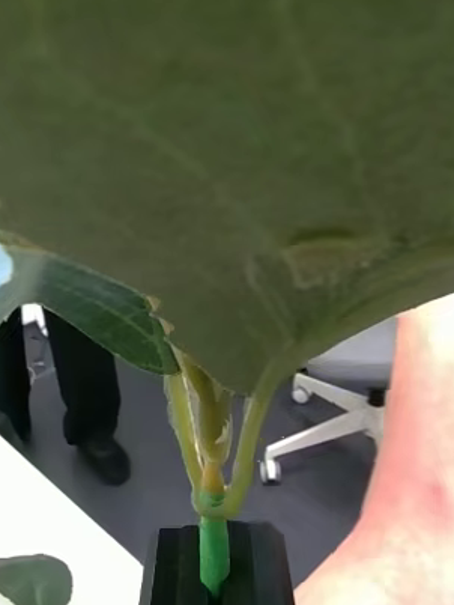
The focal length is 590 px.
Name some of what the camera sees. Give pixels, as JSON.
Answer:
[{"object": "large leaf", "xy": [226, 33]}]

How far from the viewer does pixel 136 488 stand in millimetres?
1727

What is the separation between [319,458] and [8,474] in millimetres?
1254

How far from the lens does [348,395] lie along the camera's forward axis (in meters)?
1.93

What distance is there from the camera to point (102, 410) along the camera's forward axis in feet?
5.87

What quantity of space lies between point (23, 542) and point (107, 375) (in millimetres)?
1139

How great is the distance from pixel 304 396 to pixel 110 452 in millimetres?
696

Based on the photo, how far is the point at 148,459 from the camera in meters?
1.84

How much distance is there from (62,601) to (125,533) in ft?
3.52

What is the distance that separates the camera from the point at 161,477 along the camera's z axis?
176.6 centimetres

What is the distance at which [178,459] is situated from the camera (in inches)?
72.42

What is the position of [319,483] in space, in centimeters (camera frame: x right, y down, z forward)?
(26.1, 51.0, 173.6)

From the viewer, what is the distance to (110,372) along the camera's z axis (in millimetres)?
1773

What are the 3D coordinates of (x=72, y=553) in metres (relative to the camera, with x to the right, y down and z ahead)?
(-0.157, 0.254, 0.620)

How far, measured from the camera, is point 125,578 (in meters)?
0.59
